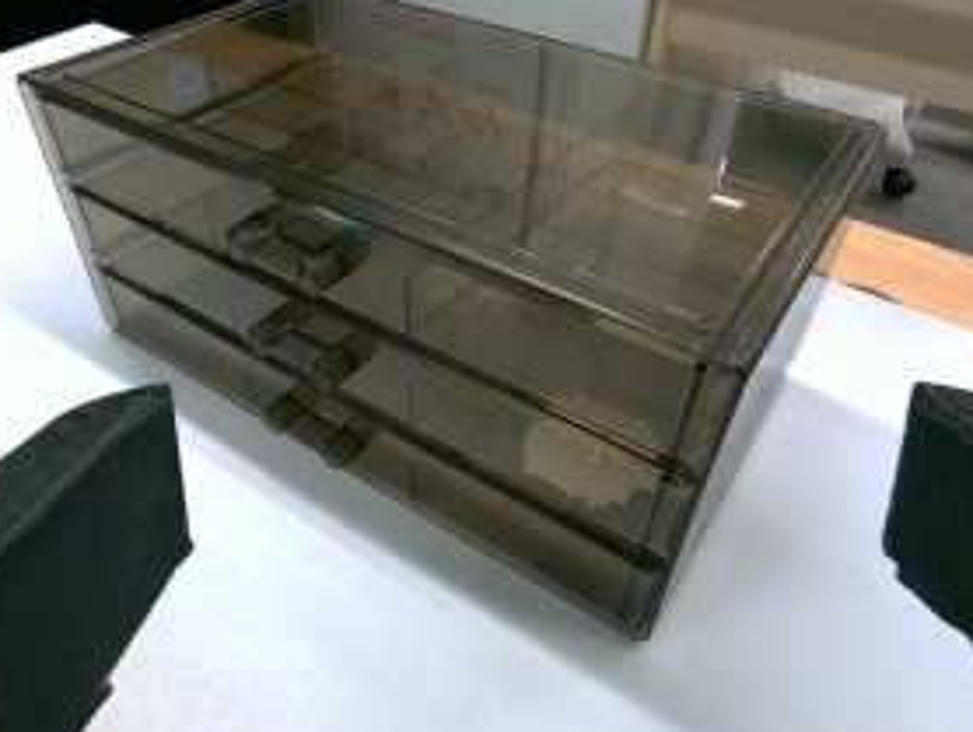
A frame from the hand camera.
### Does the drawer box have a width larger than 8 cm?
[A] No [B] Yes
B

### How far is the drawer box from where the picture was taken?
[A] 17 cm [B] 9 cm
A

